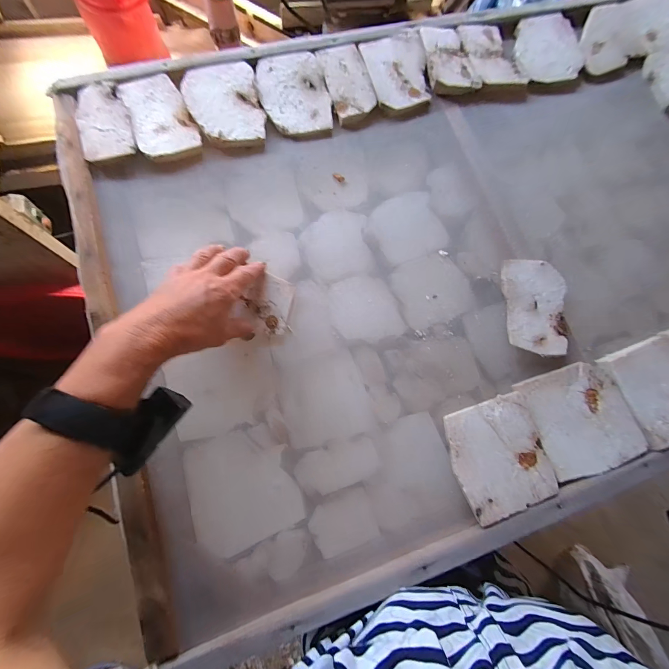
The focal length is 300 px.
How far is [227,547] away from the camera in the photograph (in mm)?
316

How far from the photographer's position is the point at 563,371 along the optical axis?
1.130ft

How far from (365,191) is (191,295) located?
0.997 feet

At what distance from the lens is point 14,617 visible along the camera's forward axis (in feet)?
0.531

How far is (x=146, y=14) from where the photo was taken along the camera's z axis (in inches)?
28.43

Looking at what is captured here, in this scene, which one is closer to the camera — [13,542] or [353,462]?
[13,542]

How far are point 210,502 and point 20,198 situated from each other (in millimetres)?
815

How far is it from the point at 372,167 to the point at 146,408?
0.417 metres

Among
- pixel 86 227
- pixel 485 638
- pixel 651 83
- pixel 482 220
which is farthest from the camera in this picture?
pixel 651 83

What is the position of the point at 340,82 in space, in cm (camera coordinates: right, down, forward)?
(0.8, -35.5, 42.1)

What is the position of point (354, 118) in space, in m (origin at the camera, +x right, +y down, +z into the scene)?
(0.028, -0.302, 0.418)

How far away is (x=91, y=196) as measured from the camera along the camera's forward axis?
0.349 metres

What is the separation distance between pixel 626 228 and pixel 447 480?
472 mm

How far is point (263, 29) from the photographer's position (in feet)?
2.494

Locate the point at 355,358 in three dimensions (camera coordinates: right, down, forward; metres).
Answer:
(0.028, 0.032, 0.396)

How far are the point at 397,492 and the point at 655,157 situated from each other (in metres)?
0.644

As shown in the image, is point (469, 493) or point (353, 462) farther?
point (353, 462)

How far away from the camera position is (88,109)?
36.7cm

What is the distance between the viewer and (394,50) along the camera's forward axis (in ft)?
1.404

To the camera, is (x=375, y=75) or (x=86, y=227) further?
(x=375, y=75)

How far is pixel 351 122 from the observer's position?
1.379 feet

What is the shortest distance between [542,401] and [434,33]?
539mm

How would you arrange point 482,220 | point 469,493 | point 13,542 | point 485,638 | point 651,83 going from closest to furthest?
point 13,542
point 485,638
point 469,493
point 482,220
point 651,83
